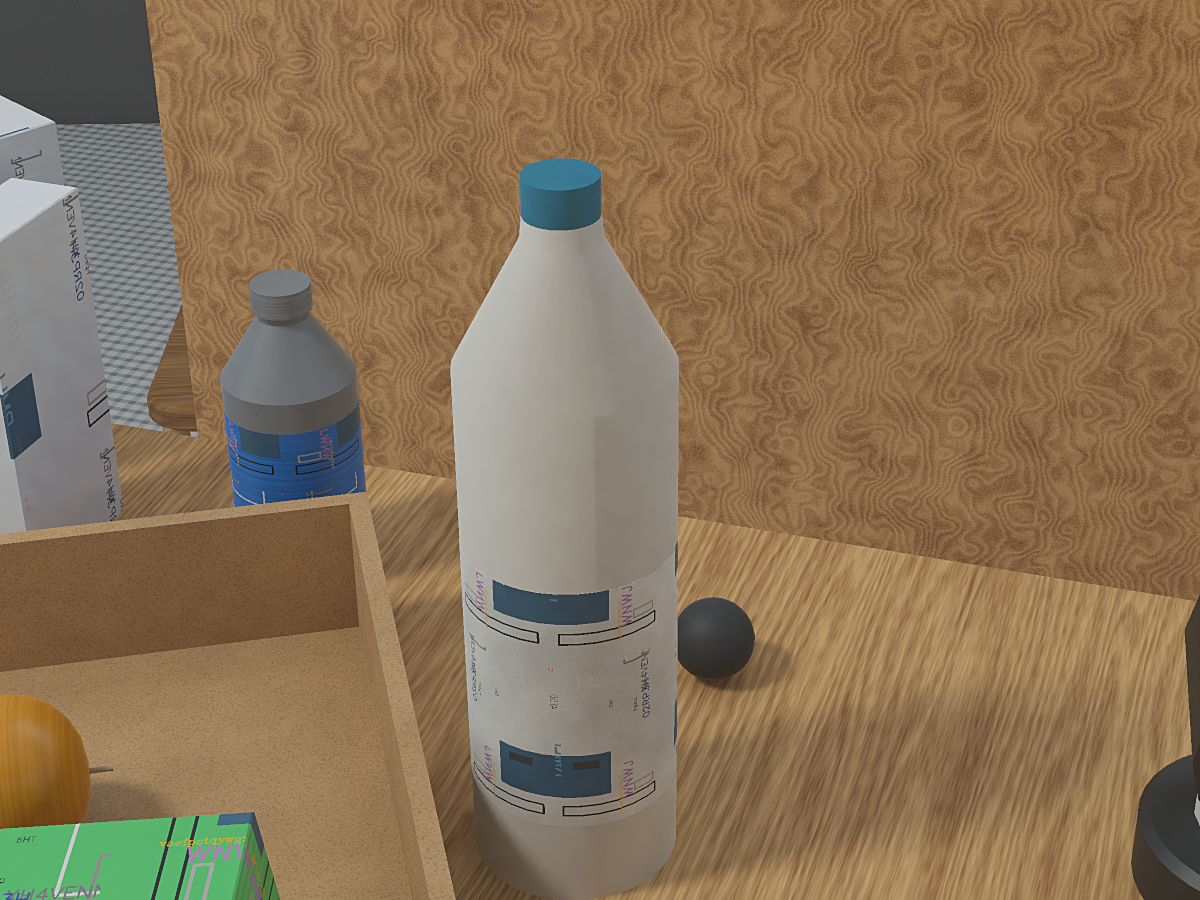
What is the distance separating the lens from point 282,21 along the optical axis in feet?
4.622

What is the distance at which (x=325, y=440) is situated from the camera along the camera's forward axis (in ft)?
3.543

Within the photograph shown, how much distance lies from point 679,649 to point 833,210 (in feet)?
1.333

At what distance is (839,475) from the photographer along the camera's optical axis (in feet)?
4.726

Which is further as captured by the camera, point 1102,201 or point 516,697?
point 1102,201

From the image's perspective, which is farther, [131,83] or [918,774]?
[131,83]

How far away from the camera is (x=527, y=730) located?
88.1cm

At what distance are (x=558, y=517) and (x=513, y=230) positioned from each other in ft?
2.058

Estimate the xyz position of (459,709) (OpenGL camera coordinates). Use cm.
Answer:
(-6.7, -12.3, -103.8)

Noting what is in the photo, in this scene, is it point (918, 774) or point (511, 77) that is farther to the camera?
point (511, 77)

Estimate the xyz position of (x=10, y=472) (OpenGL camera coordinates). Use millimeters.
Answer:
(-294, -11, -1093)

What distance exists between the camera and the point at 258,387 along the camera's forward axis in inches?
41.93

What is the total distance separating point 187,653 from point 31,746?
0.174 m

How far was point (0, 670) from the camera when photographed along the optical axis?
3.488 feet

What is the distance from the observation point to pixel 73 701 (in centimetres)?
104.2

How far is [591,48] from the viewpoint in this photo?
134.8 centimetres

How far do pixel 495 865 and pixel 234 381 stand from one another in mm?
287

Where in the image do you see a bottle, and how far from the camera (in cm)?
[290,401], 106.3 cm
